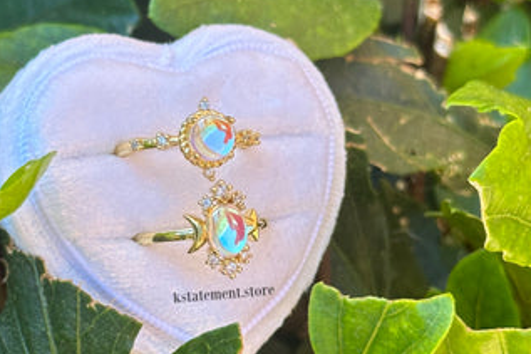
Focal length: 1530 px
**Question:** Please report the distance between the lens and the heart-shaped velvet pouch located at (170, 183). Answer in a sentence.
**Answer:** In camera coordinates, the heart-shaped velvet pouch located at (170, 183) has a depth of 0.228 meters.

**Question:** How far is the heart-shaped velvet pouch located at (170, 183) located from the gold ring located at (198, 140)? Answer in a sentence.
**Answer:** A string stretched from the heart-shaped velvet pouch located at (170, 183) to the gold ring located at (198, 140) would measure 0.009 meters.

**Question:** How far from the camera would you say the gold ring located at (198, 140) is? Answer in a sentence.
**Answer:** The distance from the camera to the gold ring located at (198, 140) is 0.224 meters.

